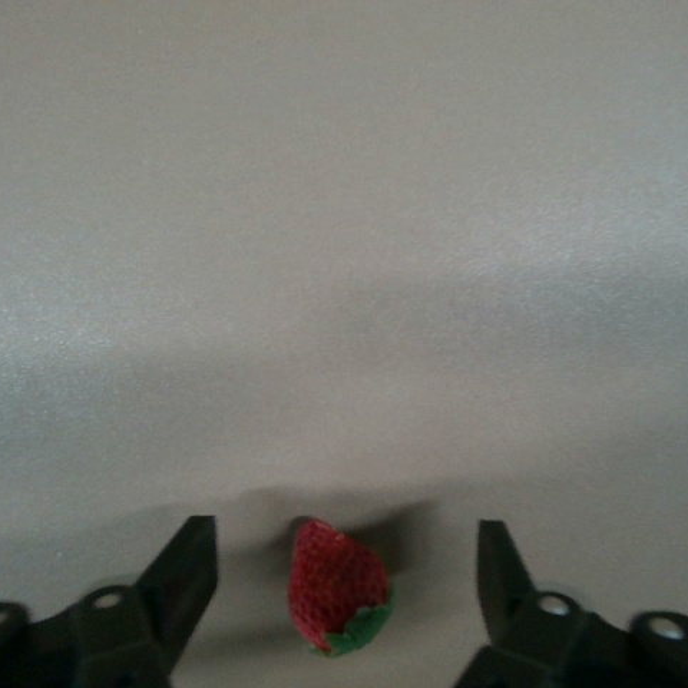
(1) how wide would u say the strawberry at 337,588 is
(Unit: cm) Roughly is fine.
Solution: To fit around the strawberry at 337,588, the fingers should spread 3 centimeters.
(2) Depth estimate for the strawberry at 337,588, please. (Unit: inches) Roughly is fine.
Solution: Along the camera's viewing axis, the strawberry at 337,588 is 6 inches out.
